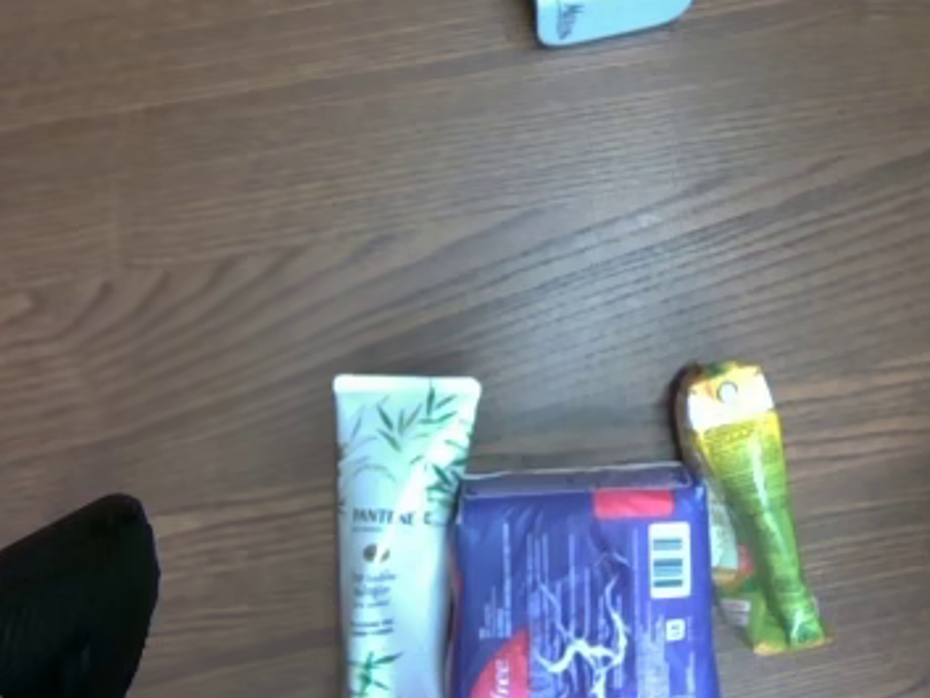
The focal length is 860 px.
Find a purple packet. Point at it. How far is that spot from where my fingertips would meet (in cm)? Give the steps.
Where the fingertips would meet: at (579, 542), depth ≈ 9.5 cm
Purple packet: at (580, 541), depth ≈ 39.2 cm
Forward = object depth - fingertip depth = 39.2 - 9.5 = 29.7 cm
Right of the fingertips ≈ -0.3 cm
Down from the fingertips ≈ 10.4 cm
Total distance = sqrt(forward^2 + right^2 + down^2) = sqrt(29.7^2 + (-0.3)^2 + 10.4^2) = 31.5 cm
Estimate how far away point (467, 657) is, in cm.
38.8
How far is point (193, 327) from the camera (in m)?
0.45
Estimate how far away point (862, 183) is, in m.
0.49
